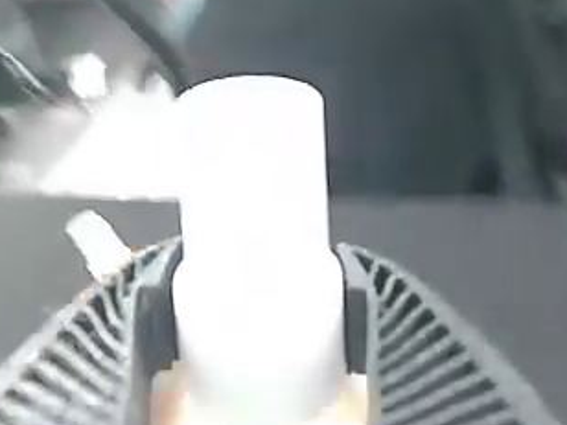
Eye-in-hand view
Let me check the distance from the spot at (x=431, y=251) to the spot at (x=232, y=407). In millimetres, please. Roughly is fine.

About 393mm

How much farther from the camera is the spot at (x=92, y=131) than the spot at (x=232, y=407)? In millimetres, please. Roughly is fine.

About 2097mm

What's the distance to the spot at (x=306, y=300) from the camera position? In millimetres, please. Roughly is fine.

About 124mm

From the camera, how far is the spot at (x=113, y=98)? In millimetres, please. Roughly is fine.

About 2311mm

